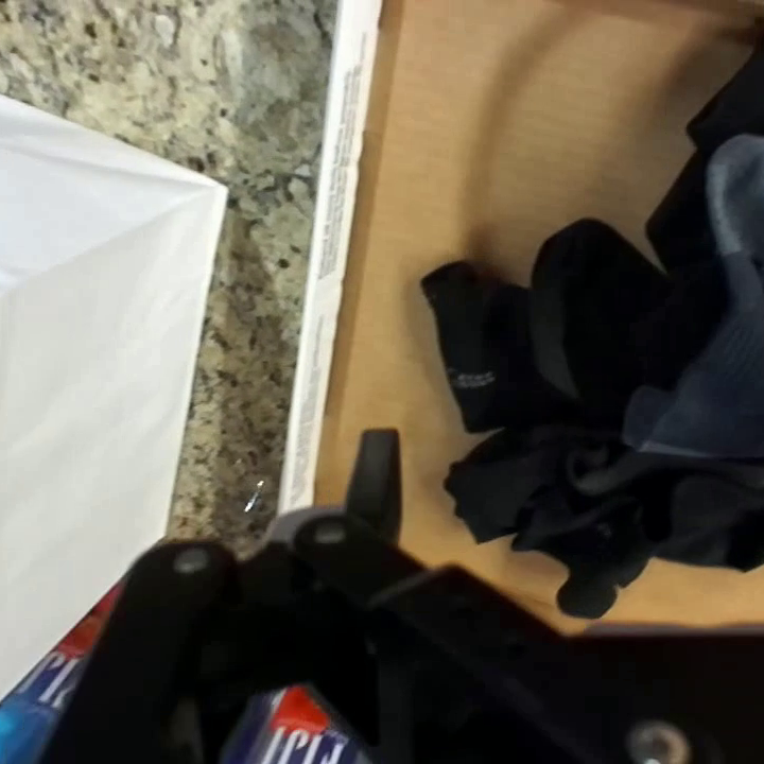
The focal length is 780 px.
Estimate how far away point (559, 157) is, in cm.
34.3
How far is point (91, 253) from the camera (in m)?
0.291
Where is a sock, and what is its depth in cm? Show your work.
Pixel: (505, 396)
Edge pixels: (461, 262), (518, 424)
Size in pixels = sqrt((518 - 461)**2 + (424 - 262)**2) = 172 px
Actual size ~ 8.3 cm
Depth = focal length * actual size / size in pixels = 780 * 8.3 / 172 = 37.6 cm
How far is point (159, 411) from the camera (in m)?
0.406
